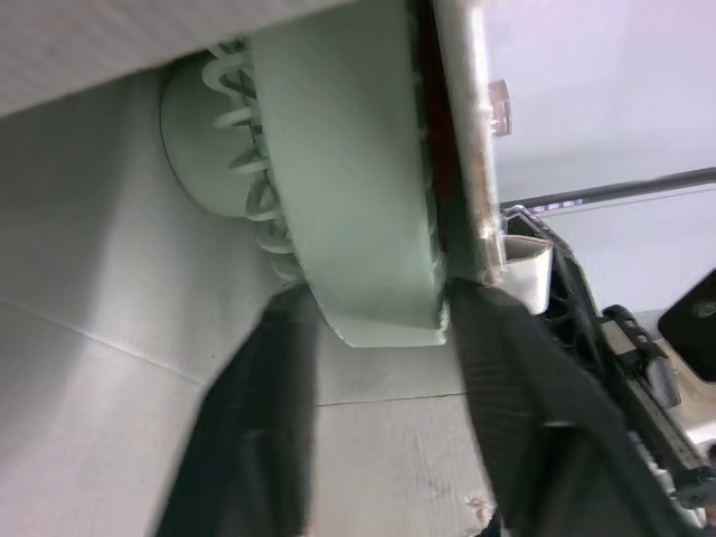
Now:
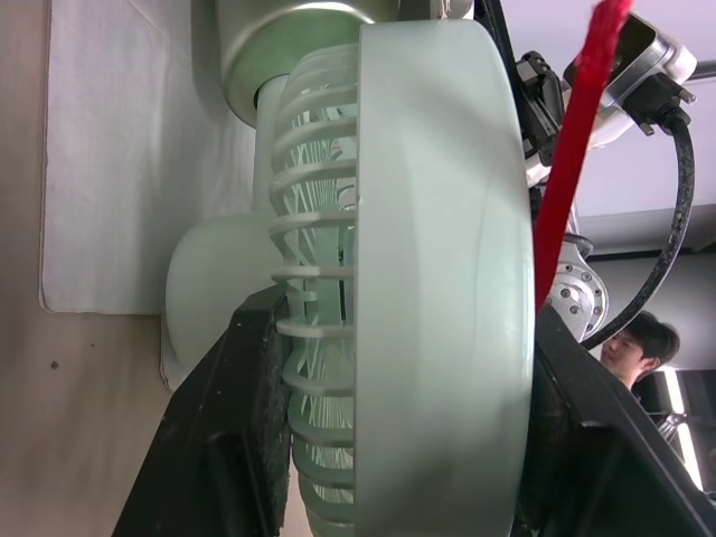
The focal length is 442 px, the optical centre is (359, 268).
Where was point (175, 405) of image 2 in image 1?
on the gripper
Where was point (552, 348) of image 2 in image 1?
on the gripper
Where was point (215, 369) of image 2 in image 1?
on the gripper
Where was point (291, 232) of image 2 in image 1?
moved
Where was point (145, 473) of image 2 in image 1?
on the gripper
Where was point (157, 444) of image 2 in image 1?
on the gripper
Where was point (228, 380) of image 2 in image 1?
on the gripper
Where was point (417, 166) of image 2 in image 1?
out of view
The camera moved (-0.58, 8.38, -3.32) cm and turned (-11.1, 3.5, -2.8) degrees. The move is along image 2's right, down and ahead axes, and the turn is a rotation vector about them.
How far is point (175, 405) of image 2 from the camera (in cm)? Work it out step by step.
In image 1: it moves with the camera, so can't triangulate
Depth by eye ≈ 6.7 cm
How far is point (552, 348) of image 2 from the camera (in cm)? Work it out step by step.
In image 1: it moves with the camera, so can't triangulate
Depth by eye ≈ 6.7 cm
